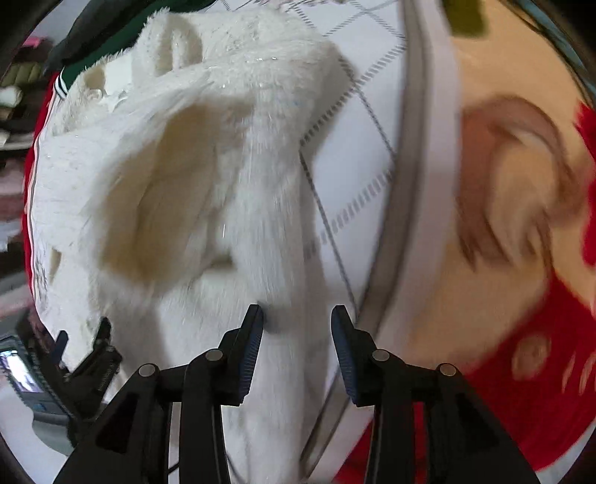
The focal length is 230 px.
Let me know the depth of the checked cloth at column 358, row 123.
about 10.7cm

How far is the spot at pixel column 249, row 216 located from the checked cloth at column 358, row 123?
about 8.0cm

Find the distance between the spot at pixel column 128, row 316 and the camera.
about 15.7cm

